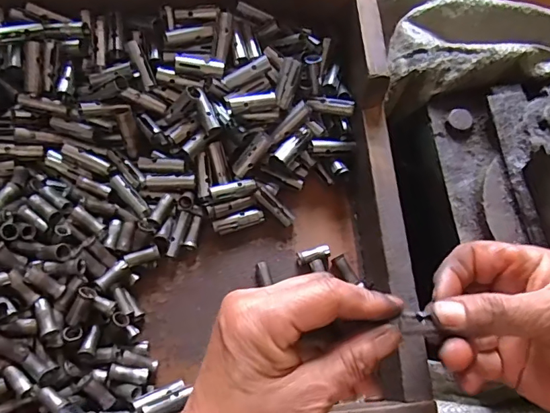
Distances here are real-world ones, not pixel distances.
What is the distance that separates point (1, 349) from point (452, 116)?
0.353 m

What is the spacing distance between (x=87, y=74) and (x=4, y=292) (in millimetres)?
168

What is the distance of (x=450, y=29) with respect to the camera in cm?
38.7

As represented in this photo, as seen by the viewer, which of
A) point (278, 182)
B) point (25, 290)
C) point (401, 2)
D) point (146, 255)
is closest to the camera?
point (25, 290)

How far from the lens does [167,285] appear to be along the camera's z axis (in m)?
0.350

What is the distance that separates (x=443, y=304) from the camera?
0.243 metres

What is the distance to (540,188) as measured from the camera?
0.312 meters

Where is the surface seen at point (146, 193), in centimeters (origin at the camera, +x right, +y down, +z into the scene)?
(-9.9, -1.0, 36.1)

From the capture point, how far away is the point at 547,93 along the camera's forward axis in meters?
0.358

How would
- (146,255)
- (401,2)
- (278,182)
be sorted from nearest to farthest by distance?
(146,255) < (278,182) < (401,2)

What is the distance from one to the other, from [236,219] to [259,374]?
0.167 meters

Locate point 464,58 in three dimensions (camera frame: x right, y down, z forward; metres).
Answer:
(0.148, -0.116, 0.365)

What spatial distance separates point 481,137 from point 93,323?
31.7 cm

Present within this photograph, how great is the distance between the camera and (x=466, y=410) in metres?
0.327

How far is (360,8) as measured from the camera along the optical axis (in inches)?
13.72

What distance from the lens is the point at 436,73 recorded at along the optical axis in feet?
1.207

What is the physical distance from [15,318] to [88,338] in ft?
0.150

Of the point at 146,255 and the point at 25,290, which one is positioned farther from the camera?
the point at 146,255

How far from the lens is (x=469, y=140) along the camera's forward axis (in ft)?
1.201

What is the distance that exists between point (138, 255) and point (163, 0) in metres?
0.197

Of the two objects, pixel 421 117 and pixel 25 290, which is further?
pixel 421 117

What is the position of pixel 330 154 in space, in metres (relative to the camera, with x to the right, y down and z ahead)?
(0.043, -0.040, 0.362)

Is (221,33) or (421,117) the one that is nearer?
(221,33)
